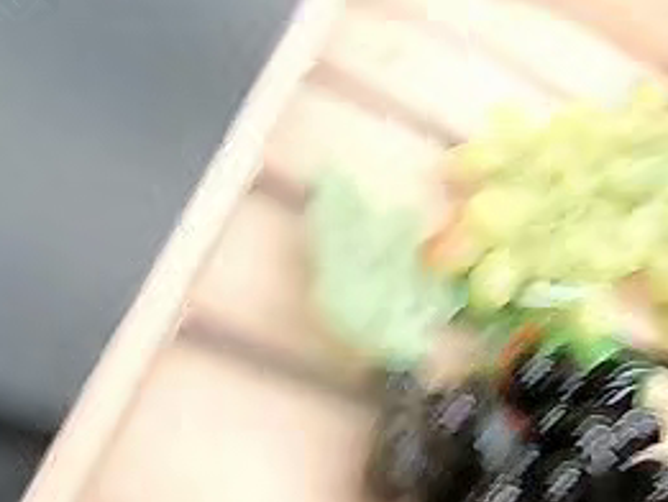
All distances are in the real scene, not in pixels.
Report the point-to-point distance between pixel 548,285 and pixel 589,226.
37 millimetres.
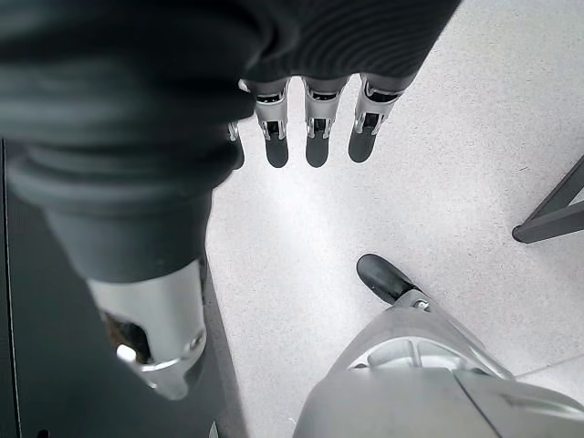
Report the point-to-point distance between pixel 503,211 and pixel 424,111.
256 millimetres.
